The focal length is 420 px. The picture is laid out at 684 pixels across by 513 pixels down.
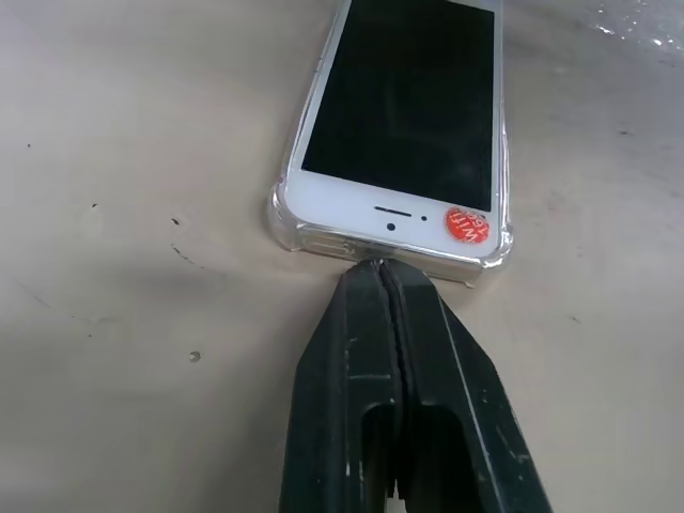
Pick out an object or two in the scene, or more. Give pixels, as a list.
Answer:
- clear plastic phone case (288, 218)

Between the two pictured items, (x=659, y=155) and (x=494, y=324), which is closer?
(x=494, y=324)

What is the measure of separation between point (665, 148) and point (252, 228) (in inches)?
5.74

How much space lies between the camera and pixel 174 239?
0.337ft

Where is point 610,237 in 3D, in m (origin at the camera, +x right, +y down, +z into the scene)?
(0.078, -0.006, 0.119)

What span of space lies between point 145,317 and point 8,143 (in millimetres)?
66

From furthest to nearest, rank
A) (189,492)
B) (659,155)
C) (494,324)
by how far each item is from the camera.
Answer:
(659,155) → (494,324) → (189,492)

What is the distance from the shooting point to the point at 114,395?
0.278 feet

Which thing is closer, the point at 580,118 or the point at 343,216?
the point at 343,216

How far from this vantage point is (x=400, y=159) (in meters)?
0.11

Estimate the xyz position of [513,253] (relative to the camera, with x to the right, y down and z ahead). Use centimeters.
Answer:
(4.7, -0.1, 11.2)

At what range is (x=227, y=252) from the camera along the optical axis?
102 mm

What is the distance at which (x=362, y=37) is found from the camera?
0.14m

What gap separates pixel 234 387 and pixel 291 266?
3.1 cm

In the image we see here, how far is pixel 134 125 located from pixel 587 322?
13.4cm

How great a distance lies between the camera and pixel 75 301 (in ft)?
0.30

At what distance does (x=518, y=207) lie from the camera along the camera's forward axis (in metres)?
0.12

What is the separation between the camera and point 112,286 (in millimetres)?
95
